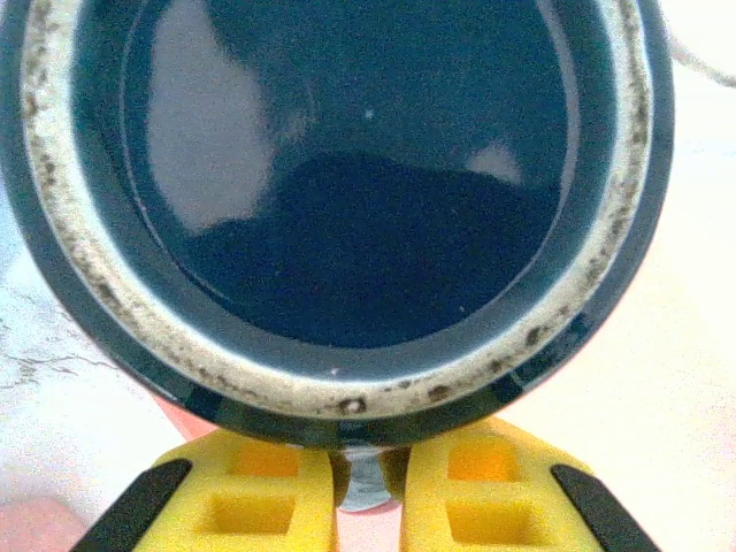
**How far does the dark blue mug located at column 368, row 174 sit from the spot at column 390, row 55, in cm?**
1.7 centimetres.

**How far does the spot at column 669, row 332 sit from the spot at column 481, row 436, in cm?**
25.0 centimetres.

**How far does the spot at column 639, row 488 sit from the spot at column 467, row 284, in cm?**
26.7 centimetres.

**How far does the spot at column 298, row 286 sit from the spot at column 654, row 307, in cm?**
26.4 centimetres.

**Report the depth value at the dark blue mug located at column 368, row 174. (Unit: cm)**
6.4 centimetres.

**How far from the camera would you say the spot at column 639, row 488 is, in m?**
0.256 metres.

